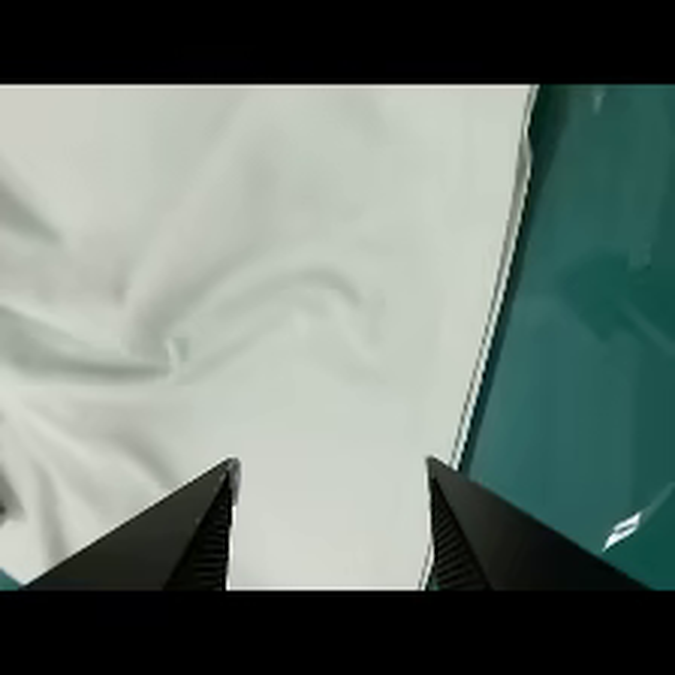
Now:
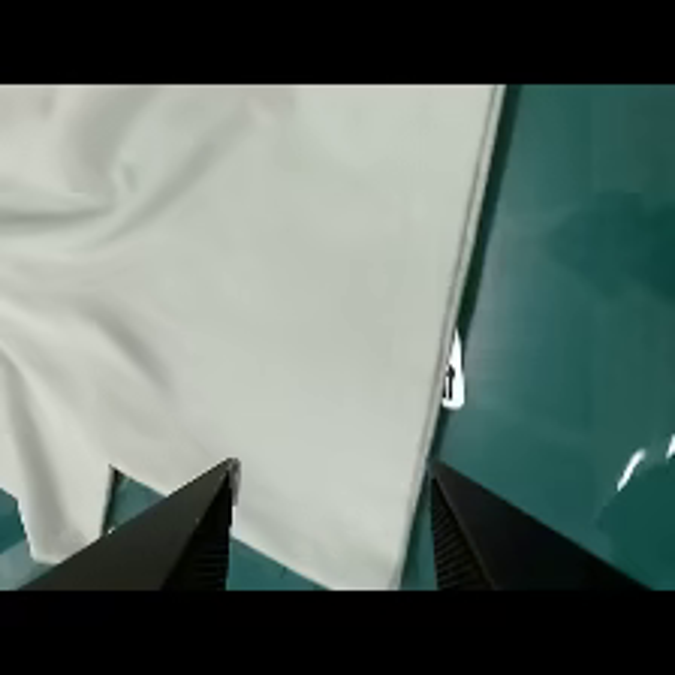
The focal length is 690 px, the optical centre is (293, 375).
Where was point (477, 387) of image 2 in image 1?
hidden
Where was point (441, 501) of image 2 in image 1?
on the gripper
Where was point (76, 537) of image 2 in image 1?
hidden
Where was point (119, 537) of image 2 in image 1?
on the gripper
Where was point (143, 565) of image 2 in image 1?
on the gripper
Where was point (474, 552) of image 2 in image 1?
on the gripper
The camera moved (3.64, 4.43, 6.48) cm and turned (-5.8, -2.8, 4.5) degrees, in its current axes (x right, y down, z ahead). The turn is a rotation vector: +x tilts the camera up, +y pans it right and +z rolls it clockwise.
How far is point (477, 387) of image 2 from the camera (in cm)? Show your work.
Match in image 1: hidden, so can't triangulate
Depth by eye ~ 27.8 cm
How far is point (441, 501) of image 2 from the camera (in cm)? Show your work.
Match in image 1: it moves with the camera, so can't triangulate
Depth by eye ~ 14.6 cm
